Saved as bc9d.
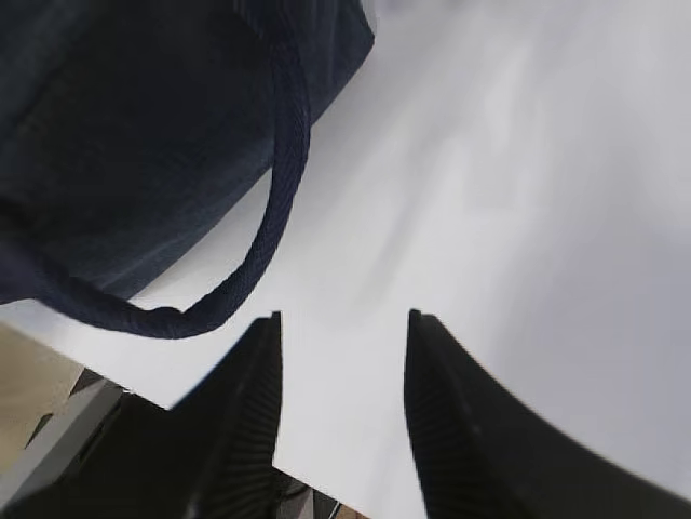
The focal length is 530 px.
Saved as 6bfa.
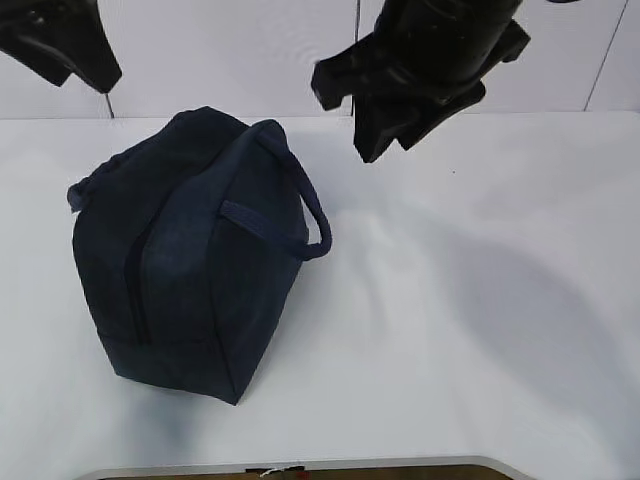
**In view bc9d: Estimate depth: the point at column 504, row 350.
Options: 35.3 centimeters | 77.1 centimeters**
35.3 centimeters

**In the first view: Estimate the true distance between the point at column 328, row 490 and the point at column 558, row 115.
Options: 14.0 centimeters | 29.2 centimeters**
29.2 centimeters

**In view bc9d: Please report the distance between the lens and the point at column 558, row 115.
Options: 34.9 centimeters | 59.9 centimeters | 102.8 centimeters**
34.9 centimeters

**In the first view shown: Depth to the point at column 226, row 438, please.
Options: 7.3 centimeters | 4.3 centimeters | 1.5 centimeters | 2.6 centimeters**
7.3 centimeters

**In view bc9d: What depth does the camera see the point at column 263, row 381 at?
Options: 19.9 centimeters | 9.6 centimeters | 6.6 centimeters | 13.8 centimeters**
9.6 centimeters

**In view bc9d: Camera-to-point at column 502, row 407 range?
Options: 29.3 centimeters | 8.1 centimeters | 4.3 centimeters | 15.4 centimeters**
8.1 centimeters

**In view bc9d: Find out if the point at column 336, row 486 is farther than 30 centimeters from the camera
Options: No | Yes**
Yes

